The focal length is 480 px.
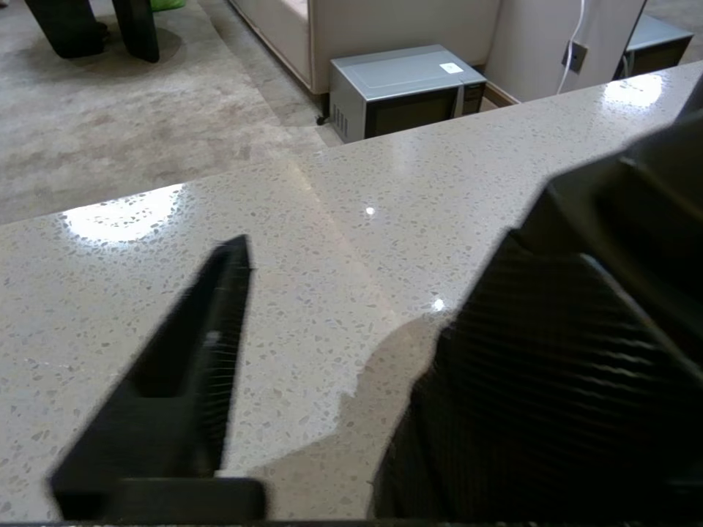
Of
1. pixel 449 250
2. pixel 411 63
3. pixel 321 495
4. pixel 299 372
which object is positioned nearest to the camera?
pixel 321 495

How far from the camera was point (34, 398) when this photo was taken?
212 mm

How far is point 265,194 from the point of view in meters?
0.324

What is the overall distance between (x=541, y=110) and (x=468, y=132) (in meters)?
0.080

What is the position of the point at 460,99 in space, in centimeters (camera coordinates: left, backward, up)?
(-40.1, -176.2, 60.3)

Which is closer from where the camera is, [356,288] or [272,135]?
[356,288]

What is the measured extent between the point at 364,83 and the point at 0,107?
1.737 metres

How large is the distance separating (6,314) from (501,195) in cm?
31.1

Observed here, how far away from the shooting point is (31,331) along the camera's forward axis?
9.28 inches

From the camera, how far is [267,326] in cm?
24.9

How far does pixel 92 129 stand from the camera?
6.663 feet

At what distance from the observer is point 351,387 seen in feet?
0.748

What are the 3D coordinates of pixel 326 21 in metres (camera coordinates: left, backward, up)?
(0.094, -1.725, 0.881)

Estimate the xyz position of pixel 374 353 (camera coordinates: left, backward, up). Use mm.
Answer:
(-11, -241, -46)

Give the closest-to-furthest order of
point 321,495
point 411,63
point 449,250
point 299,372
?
point 321,495, point 299,372, point 449,250, point 411,63

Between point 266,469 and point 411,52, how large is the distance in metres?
1.956

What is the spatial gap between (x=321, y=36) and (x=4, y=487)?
1.831m

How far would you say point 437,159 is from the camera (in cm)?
36.0

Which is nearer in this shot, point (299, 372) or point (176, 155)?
point (299, 372)

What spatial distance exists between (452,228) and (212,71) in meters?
2.494

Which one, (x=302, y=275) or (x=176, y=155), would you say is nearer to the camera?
(x=302, y=275)

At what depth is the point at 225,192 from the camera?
0.323m

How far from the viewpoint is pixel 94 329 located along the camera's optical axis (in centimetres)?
23.9
